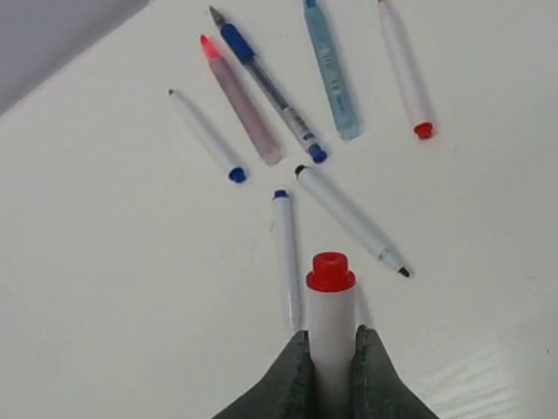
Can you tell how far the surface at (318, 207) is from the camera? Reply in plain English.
It's about 31.8 cm away.
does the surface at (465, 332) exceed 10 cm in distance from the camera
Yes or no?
Yes
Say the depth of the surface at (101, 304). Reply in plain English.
Close to 38.7 cm.
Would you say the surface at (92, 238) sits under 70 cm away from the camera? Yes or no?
Yes
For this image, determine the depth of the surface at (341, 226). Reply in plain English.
30.8 cm from the camera.
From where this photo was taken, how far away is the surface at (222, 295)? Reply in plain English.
The depth is 33.8 cm.
